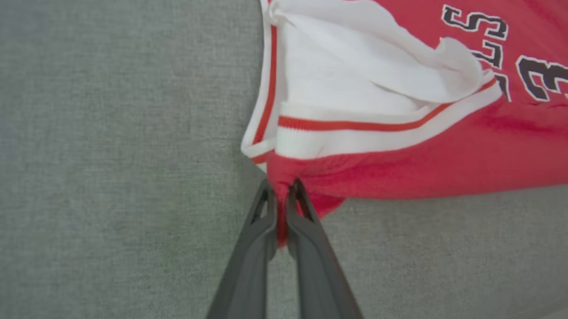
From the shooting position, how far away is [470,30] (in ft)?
0.599

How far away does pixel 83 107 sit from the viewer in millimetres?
115

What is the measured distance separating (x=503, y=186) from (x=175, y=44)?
21.0 cm

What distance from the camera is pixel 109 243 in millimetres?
105

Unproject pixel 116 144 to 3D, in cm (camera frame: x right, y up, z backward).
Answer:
(-7.9, 0.7, -11.4)

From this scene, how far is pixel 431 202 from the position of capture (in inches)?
5.62

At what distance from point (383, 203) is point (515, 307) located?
0.110 meters

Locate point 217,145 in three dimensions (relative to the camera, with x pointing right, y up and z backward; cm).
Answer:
(-3.3, 0.7, -12.2)

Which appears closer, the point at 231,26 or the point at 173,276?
the point at 173,276

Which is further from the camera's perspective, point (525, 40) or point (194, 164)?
point (525, 40)

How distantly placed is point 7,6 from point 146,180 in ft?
0.419

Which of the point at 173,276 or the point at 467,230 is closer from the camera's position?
the point at 173,276

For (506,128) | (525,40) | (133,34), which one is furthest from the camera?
(525,40)

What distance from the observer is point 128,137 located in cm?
11.5

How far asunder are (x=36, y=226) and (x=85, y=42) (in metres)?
0.093

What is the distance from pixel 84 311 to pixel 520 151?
25.7 cm

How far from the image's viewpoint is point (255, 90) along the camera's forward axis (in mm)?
133

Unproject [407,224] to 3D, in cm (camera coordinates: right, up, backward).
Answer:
(6.8, -3.6, -13.6)

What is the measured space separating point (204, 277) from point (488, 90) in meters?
0.198

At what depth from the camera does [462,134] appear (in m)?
0.153

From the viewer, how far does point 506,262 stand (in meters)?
0.145

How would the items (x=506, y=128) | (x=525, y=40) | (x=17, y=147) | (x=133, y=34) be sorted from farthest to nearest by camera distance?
1. (x=525, y=40)
2. (x=506, y=128)
3. (x=133, y=34)
4. (x=17, y=147)

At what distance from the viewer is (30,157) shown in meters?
0.105
